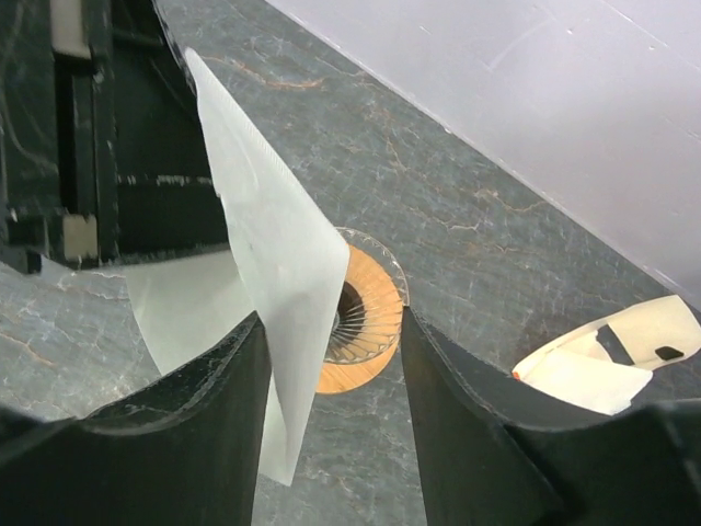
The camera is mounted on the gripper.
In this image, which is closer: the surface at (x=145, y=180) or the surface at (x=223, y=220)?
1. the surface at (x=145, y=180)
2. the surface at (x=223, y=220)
1
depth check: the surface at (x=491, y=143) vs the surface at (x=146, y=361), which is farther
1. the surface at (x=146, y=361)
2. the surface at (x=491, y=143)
2
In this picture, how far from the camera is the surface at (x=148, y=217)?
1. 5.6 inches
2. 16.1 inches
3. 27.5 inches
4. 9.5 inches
1
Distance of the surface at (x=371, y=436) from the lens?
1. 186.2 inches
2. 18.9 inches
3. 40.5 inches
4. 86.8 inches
2
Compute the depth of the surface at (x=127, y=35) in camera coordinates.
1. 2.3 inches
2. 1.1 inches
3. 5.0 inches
3
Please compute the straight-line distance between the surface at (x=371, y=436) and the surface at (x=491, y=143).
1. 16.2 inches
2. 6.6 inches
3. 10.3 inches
1
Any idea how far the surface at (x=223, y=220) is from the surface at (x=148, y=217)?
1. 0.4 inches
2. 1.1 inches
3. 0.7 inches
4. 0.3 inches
2
